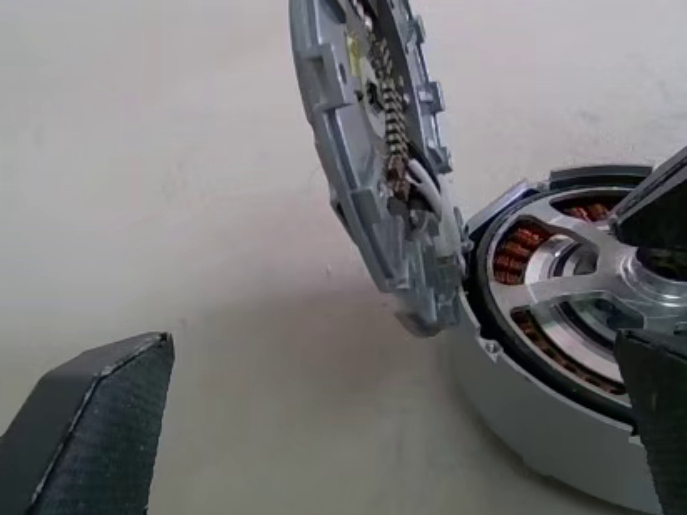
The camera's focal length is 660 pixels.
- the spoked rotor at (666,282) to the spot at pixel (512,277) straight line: 3.1 cm.
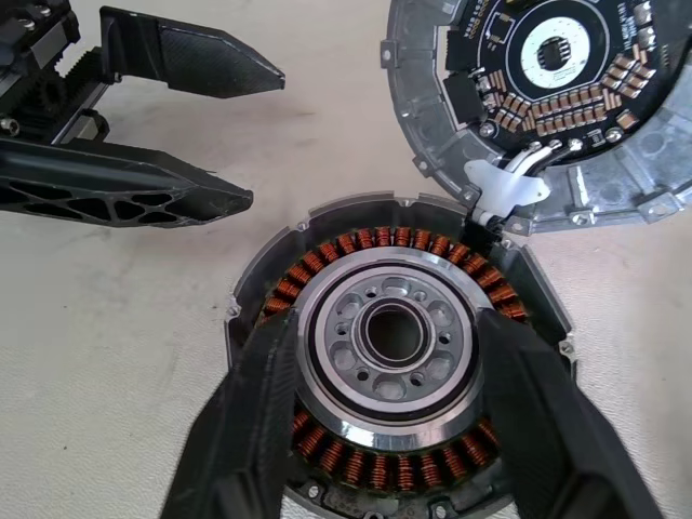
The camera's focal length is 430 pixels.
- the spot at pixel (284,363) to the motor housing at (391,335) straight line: 2.6 cm.
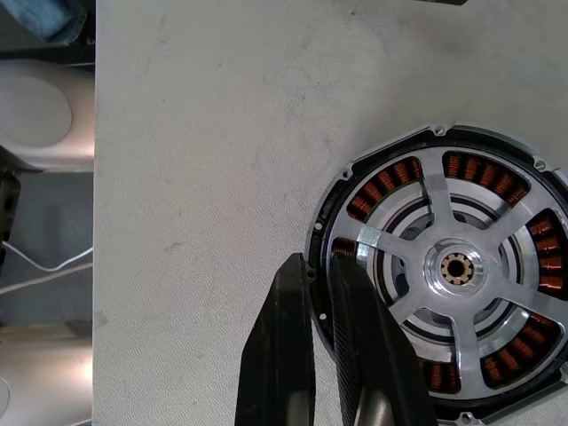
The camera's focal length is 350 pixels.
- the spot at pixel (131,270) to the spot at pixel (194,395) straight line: 5.8 cm.
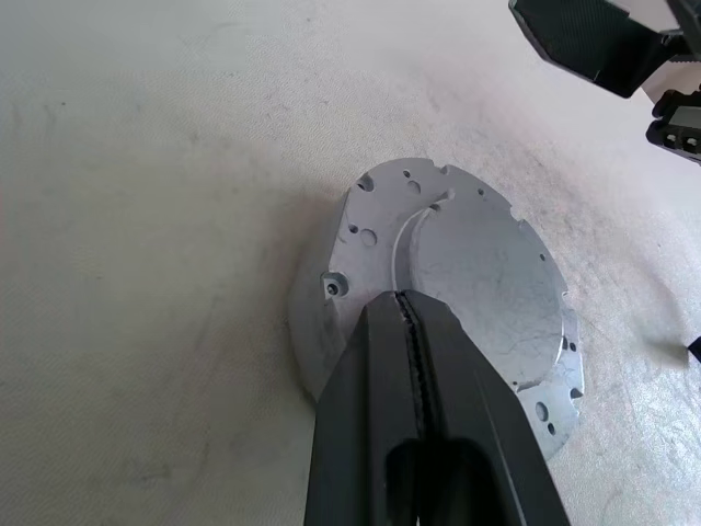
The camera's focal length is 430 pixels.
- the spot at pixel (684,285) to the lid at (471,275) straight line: 26.0 cm.
